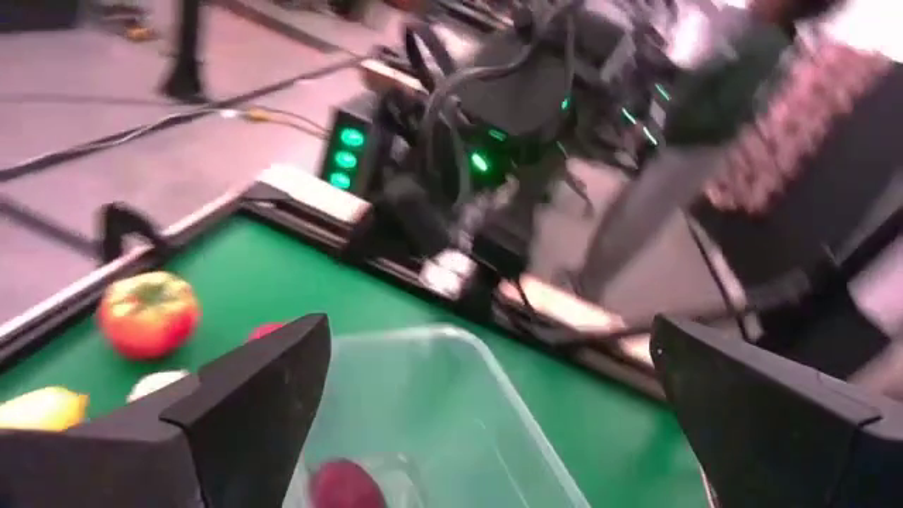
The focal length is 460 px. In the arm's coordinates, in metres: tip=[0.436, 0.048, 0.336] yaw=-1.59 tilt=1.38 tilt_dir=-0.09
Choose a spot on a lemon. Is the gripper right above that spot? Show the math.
Lemon: at (51, 408)
Going straight down, the gripper lands: below the image
Offset right in the image ≈ -0.225 m
Offset up in the image ≈ 0.141 m
Image right, in the arm's axes = (cos(yaw), sin(yaw)) = (cos(-1.59), sin(-1.59)) = (-0.019, -1.000)
Image up, in the arm's axes = (-sin(yaw), cos(yaw)) = (1.000, -0.019)
Move = offset right · image right + offset up · image up = -0.225 · (-0.019, -1.000) + 0.141 · (1.000, -0.019) = (0.145, 0.222) m
Target = tip + move = (0.436, 0.048) + (0.145, 0.222) = (0.581, 0.270) m
Distance to move = √(0.145² + 0.222²) = 0.265 m
Lined up (within 0.02 m)? 0.265 ≥ 0.02, so no
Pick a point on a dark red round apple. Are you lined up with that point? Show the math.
Dark red round apple: at (343, 486)
Going straight down, the gripper lands: below the image
Offset right in the image ≈ -0.003 m
Offset up in the image ≈ 0.120 m
Image right, in the arm's axes = (cos(yaw), sin(yaw)) = (cos(-1.59), sin(-1.59)) = (-0.019, -1.000)
Image up, in the arm's axes = (-sin(yaw), cos(yaw)) = (1.000, -0.019)
Move = offset right · image right + offset up · image up = -0.003 · (-0.019, -1.000) + 0.120 · (1.000, -0.019) = (0.120, 0.001) m
Target = tip + move = (0.436, 0.048) + (0.120, 0.001) = (0.556, 0.049) m
Distance to move = √(0.120² + 0.001²) = 0.120 m
Lined up (within 0.02 m)? 0.120 ≥ 0.02, so no
